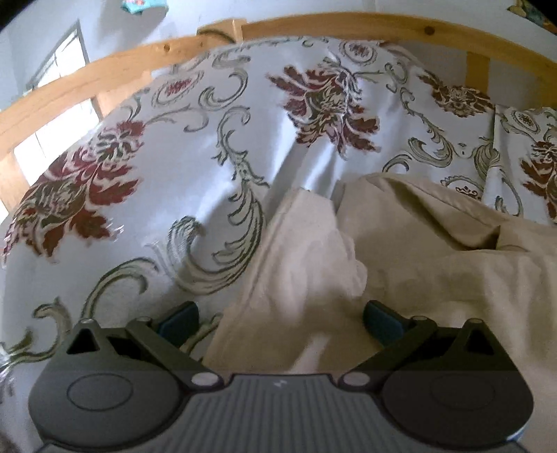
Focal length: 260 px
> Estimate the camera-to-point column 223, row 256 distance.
roughly 17.5 cm
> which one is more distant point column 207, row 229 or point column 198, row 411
point column 207, row 229
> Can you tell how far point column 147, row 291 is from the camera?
roughly 14.3 cm
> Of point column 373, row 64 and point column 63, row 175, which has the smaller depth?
point column 63, row 175
